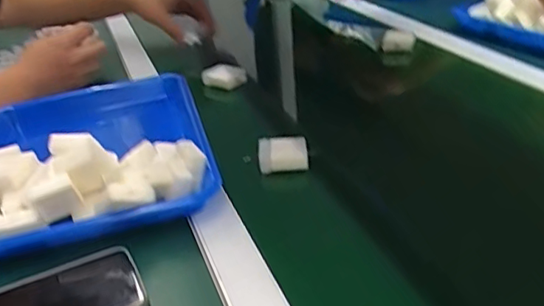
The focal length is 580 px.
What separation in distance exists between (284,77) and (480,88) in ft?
1.77

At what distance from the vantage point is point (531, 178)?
1.19 meters

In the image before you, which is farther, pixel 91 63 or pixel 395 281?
pixel 395 281

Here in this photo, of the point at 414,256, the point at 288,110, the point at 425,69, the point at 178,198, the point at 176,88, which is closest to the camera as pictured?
the point at 178,198

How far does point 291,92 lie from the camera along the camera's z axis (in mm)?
1579

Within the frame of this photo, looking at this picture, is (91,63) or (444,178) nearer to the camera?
(91,63)

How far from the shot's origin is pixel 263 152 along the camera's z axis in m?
0.57

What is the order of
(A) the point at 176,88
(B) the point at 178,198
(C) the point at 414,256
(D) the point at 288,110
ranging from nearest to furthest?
(B) the point at 178,198, (A) the point at 176,88, (C) the point at 414,256, (D) the point at 288,110

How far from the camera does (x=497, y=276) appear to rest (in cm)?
126.2

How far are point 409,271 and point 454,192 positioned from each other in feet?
0.66

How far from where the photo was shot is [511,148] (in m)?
1.18

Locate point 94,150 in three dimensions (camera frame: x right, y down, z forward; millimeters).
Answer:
(-150, -2, 481)

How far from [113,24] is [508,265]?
93.5cm

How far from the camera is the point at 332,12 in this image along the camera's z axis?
1227 millimetres

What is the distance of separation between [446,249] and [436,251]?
0.02m

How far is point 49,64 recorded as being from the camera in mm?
728

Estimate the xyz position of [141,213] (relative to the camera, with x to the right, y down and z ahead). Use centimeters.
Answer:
(-10.7, 5.0, 46.9)

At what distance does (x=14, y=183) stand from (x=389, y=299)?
3.222 ft

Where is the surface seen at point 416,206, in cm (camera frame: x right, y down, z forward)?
(31.3, 11.7, 127.5)

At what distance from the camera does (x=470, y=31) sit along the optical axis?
3.051 feet

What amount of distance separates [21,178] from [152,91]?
10.20 inches

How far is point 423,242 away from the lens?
1.28 m
